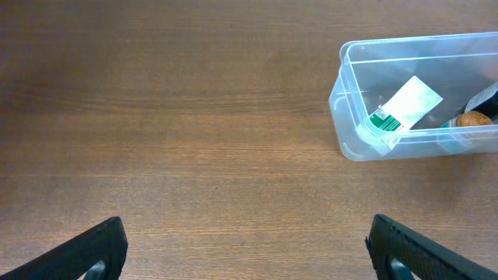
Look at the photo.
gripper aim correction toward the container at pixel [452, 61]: right: 11 in / up: 1 in
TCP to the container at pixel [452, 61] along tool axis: 12 in
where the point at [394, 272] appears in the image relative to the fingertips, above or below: below
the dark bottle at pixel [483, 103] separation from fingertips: 16 in
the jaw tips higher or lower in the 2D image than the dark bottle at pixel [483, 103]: lower
